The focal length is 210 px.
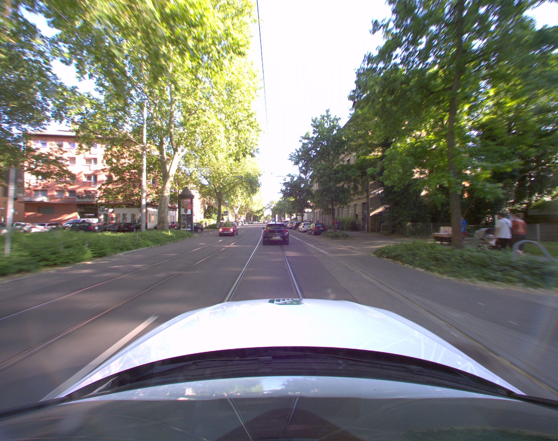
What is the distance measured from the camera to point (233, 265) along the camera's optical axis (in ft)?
23.4

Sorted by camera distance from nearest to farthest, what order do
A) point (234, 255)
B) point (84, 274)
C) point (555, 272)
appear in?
point (555, 272) → point (84, 274) → point (234, 255)

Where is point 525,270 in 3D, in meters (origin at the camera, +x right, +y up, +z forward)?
(6.03, -1.26, 5.19)

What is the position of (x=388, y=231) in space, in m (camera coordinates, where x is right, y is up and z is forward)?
(10.09, -1.19, 19.92)

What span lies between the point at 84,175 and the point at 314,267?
4720cm

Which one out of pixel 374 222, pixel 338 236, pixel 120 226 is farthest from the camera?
pixel 120 226

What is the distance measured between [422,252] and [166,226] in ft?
66.0

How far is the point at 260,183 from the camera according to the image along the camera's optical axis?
44.8 metres

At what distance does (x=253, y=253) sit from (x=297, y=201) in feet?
82.5

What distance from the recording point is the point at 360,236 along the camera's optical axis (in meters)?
19.4

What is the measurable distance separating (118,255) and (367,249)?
12.8 m

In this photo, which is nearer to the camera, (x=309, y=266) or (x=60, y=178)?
(x=309, y=266)

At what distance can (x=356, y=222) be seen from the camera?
86.8 feet

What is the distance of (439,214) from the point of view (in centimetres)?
1856

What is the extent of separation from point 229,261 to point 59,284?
4509 mm

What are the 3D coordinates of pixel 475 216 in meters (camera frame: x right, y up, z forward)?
(18.24, 0.31, 19.78)

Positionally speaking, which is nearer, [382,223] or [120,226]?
[382,223]

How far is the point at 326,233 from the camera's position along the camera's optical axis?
2067 cm

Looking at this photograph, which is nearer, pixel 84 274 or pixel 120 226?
pixel 84 274

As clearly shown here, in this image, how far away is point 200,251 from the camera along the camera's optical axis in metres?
10.8

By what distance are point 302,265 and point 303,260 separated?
0.78 meters

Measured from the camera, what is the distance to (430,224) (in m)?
18.9

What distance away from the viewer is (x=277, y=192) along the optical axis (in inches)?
1452
